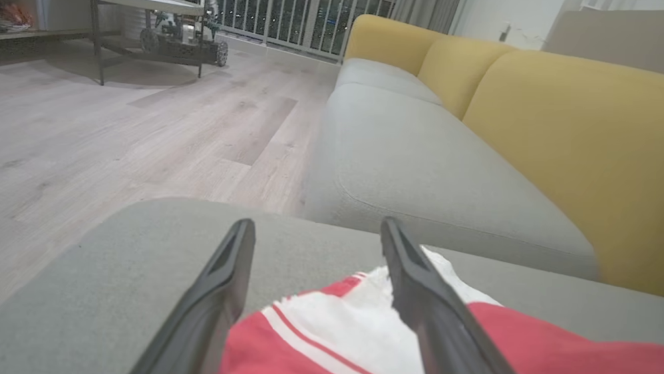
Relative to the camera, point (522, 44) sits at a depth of 185.3 cm.
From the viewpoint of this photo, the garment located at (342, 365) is 19.8 cm away.
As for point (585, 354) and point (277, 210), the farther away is point (277, 210).
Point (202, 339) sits 6.3 cm from the camera.
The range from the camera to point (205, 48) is 259.2 cm.
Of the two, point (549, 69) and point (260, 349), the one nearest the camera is point (260, 349).
